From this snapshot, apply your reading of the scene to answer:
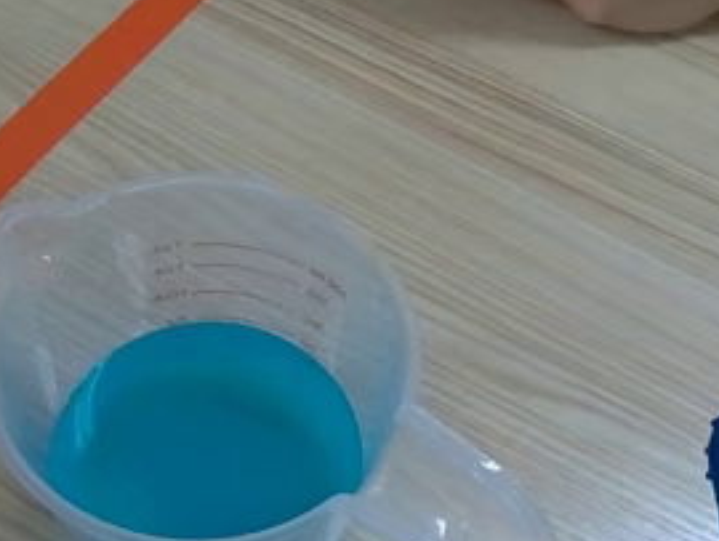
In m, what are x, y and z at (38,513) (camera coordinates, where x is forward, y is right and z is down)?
(0.287, -0.089, 0.068)

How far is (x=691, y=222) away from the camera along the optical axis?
0.37 m

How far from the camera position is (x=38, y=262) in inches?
9.26

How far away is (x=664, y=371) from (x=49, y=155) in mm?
216

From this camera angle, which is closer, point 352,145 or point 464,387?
point 464,387

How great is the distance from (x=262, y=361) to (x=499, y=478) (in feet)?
0.30

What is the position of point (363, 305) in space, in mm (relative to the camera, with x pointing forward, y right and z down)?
(252, 1, 9)

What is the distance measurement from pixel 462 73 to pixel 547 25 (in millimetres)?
45

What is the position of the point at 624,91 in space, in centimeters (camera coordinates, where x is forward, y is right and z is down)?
(40.3, 10.0, -6.7)

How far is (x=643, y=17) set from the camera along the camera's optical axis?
0.41m

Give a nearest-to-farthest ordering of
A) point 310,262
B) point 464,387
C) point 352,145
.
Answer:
point 310,262 < point 464,387 < point 352,145

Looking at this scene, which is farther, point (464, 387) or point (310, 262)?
point (464, 387)

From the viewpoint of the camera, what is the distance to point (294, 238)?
0.26 metres

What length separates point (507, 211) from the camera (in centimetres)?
36.5

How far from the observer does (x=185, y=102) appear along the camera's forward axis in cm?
37.9

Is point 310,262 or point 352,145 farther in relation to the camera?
point 352,145

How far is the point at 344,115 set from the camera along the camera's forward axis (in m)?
0.38

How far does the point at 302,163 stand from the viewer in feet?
1.21

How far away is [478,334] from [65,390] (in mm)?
133

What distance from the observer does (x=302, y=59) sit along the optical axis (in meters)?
0.40

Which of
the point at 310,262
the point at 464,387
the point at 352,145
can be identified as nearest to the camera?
the point at 310,262

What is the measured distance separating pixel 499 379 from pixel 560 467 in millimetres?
34

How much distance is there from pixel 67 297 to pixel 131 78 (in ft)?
0.51
